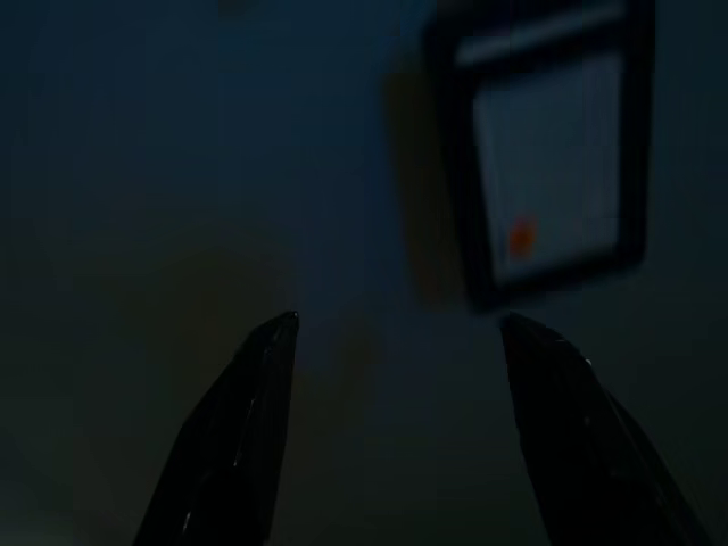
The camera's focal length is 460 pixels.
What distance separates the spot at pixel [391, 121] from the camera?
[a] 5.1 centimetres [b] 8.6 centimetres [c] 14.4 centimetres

[c]

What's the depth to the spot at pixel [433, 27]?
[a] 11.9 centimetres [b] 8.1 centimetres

[a]

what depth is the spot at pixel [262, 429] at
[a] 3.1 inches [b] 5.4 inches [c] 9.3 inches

[a]

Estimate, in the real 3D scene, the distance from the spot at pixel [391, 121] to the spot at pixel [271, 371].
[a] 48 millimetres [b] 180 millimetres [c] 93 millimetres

[c]

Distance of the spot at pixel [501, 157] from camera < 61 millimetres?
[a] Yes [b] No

[b]

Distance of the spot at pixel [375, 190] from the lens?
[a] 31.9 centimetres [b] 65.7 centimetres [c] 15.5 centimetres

[c]

